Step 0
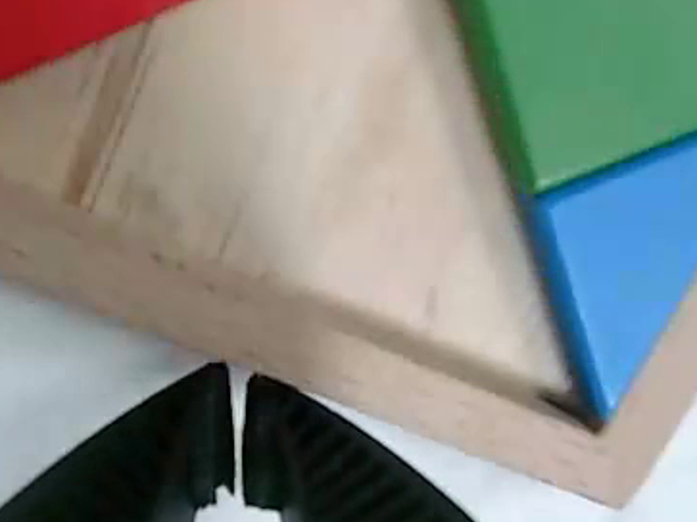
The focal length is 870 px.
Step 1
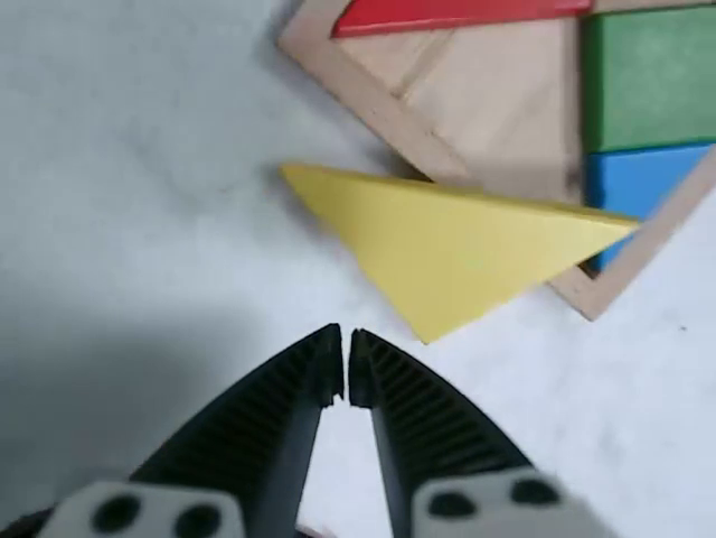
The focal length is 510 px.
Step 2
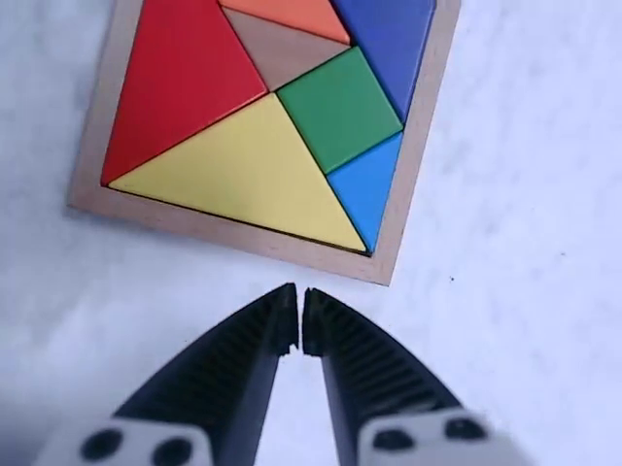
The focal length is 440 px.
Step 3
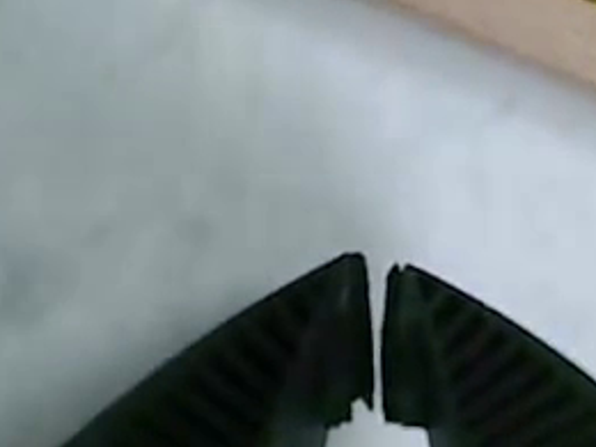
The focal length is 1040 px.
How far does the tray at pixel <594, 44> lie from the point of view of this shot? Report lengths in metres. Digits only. 0.137
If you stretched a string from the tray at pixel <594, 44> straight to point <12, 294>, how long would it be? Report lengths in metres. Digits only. 0.086
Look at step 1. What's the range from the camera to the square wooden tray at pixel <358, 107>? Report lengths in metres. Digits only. 0.148
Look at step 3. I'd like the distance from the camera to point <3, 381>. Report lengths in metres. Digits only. 0.148
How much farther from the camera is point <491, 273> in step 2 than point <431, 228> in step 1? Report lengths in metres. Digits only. 0.036
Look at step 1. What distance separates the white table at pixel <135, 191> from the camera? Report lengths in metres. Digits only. 0.157
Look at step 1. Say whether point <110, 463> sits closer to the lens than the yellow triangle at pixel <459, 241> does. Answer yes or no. no
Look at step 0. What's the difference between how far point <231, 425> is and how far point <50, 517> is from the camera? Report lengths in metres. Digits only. 0.030
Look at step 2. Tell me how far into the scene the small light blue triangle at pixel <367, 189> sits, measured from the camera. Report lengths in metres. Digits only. 0.174
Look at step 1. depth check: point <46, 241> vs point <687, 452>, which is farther point <687, 452>
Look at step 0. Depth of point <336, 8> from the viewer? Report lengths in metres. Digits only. 0.132
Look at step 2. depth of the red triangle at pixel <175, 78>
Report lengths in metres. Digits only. 0.167
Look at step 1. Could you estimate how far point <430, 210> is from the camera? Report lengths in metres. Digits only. 0.147
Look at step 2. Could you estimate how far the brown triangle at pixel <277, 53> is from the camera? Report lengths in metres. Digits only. 0.166
